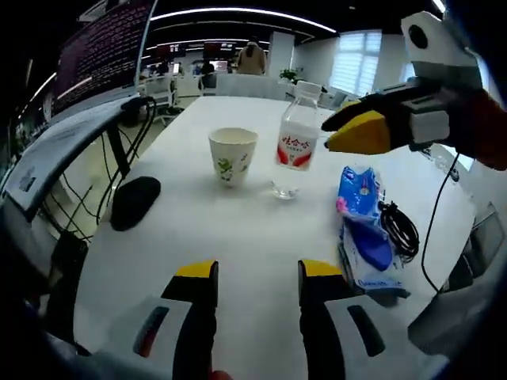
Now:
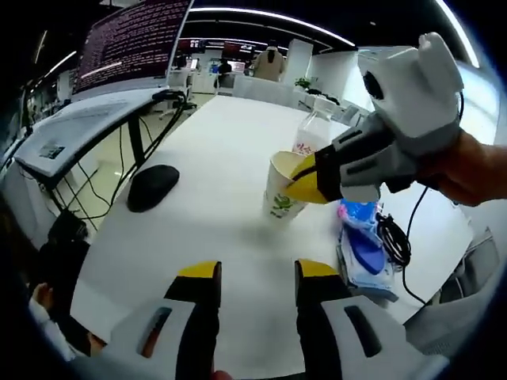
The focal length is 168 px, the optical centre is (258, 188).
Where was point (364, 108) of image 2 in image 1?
[352, 92]
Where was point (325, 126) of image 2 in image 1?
[312, 114]
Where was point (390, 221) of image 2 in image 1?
[394, 208]
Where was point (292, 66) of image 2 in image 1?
[275, 58]
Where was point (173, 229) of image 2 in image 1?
[158, 245]
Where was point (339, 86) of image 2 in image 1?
[325, 74]
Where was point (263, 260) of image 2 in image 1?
[257, 271]
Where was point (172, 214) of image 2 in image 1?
[157, 227]
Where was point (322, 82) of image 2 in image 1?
[308, 72]
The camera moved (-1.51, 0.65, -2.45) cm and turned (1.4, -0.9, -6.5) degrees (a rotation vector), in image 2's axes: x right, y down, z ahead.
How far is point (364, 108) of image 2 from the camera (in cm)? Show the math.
In image 1: (352, 92)
Lens distortion: too large to triangulate
Depth by eye ≈ 288.0 cm
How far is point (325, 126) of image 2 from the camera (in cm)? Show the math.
In image 1: (312, 114)
Lens distortion: too large to triangulate
Depth by eye ≈ 21.1 cm
